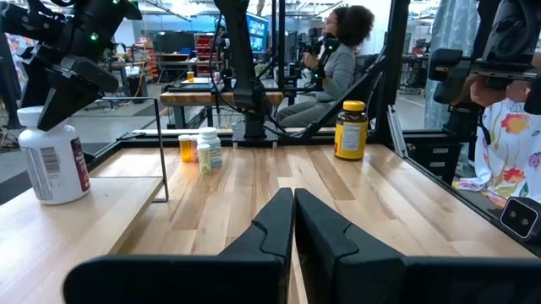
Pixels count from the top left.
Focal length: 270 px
If we only count the gripper's forward direction, how far is the white cap at (29, 114) from the fingertips? No need to be exact.
About 24 centimetres.

How far is the white bottle at (51, 148) beyond where the jaws currently end, along the gripper axis? No need to be exact.
About 24 centimetres.

Could you work out how far sideways the hand must move to line up with the white cap at (29, 114)? No need to be exact.
Left by 32 centimetres.

Should the hand be moved left or right to match up with the white bottle at (51, 148)?
Left.

